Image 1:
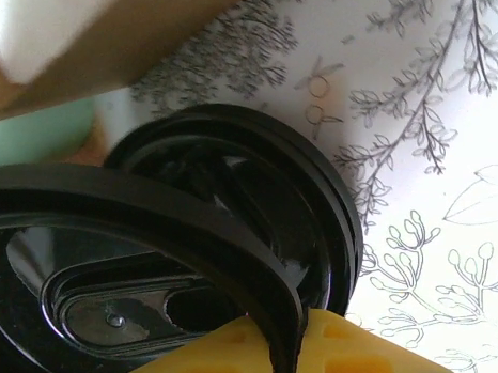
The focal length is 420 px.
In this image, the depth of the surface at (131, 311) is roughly 10.8 cm.
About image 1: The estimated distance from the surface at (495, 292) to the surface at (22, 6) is 16.5 cm.
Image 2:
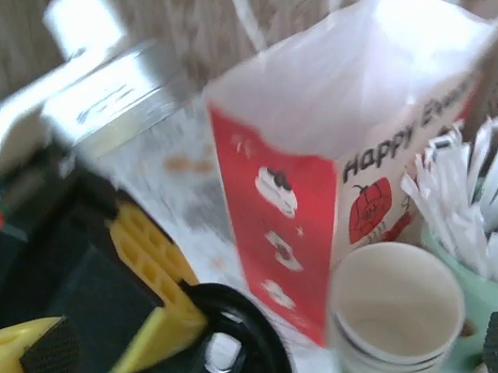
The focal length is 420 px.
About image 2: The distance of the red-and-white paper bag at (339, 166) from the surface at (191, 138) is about 45.7 cm.
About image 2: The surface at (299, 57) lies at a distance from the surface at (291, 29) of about 29.2 cm.
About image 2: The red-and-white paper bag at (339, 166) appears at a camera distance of 23.1 cm.
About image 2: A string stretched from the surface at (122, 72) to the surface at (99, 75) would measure 0.7 cm.
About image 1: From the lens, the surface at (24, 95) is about 13.2 cm away.
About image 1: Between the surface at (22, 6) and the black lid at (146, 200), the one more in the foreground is the black lid at (146, 200).
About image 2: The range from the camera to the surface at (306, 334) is 42.4 cm.
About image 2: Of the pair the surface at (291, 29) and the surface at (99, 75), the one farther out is the surface at (291, 29).
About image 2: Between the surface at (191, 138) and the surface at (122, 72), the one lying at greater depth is the surface at (191, 138).
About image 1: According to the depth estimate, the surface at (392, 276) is 14.2 cm from the camera.
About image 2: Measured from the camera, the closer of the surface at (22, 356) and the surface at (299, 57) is the surface at (22, 356).
